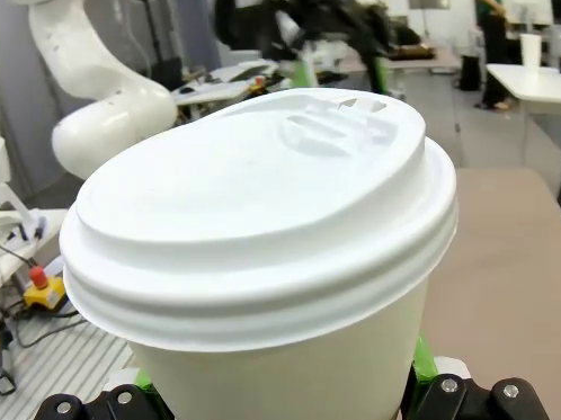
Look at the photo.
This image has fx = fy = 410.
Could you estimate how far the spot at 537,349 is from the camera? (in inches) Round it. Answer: ~14 inches.
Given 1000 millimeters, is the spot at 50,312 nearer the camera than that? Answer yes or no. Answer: Yes.
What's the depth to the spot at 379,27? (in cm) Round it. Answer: ~39 centimeters.
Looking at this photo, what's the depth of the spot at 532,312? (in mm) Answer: ~414 millimeters.
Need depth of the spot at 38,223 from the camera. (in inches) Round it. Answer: ~36 inches.
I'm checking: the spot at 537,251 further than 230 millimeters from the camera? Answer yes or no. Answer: Yes.
